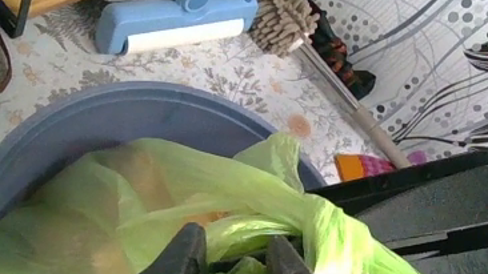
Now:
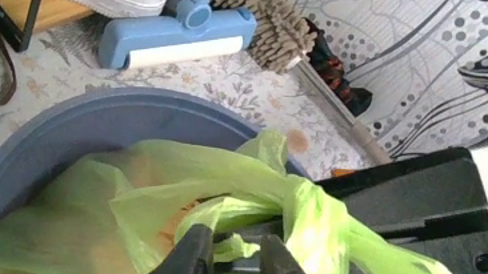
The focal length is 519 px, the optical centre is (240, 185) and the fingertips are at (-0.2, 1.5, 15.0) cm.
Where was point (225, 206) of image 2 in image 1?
[239, 226]
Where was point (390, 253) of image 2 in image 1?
out of view
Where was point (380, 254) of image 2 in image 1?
out of view
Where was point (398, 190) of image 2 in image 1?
[418, 201]
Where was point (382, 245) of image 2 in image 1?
out of view
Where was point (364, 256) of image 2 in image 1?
out of view
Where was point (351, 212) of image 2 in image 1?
[372, 232]
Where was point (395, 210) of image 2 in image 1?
[416, 223]
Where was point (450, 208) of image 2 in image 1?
[473, 219]
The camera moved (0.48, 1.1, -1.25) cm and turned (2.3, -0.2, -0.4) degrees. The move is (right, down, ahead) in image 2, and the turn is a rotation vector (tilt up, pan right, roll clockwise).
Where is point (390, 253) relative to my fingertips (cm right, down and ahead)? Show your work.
Same point in image 1: out of view, so can't triangulate
Depth ≈ 16.5 cm
Right of the camera = (x - centre x) * depth / focal length = (390 - 240) * 16.5 / 519 = 4.8 cm
Down from the camera = (y - centre y) * depth / focal length = (253 - 185) * 16.5 / 519 = 2.2 cm
From the fingertips = (right, down, depth) - fingertips = (4.8, 2.2, 16.5) - (-0.2, 1.5, 15.0) = (5.0, 0.7, 1.5) cm
Between the fingers? maybe
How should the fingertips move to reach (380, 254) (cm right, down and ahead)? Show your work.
Same point in image 1: out of view, so can't triangulate
Depth ≈ 16.5 cm
Right of the camera = (x - centre x) * depth / focal length = (380 - 240) * 16.5 / 519 = 4.5 cm
Down from the camera = (y - centre y) * depth / focal length = (254 - 185) * 16.5 / 519 = 2.2 cm
From the fingertips = (right, down, depth) - fingertips = (4.5, 2.2, 16.5) - (-0.2, 1.5, 15.0) = (4.7, 0.7, 1.5) cm
Between the fingers? maybe
